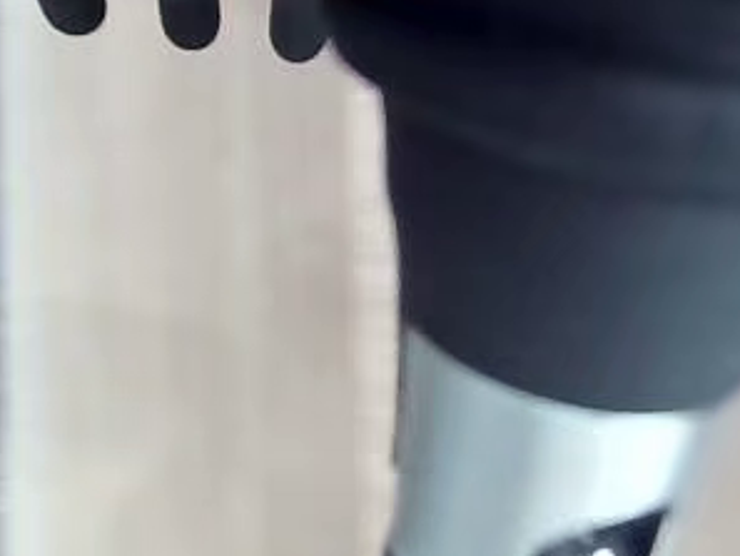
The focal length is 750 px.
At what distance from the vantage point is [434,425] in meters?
0.074

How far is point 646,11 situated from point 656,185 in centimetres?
1.4

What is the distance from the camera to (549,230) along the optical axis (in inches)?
2.45

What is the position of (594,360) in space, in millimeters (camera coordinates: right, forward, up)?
(18, 65, -6)

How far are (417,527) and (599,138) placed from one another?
45 mm

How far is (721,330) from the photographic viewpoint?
0.067 meters

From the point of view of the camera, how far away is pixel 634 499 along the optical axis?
0.237 feet

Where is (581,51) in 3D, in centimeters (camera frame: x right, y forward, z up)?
(1.5, 5.2, 1.6)

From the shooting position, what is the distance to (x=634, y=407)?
66 millimetres

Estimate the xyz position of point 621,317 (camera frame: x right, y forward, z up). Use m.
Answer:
(0.020, 0.064, -0.003)

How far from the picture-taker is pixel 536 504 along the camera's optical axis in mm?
72

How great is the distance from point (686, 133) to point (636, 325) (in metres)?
0.016

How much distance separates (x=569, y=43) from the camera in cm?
5.2

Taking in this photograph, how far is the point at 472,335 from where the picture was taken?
0.222 ft

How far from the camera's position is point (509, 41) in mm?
54
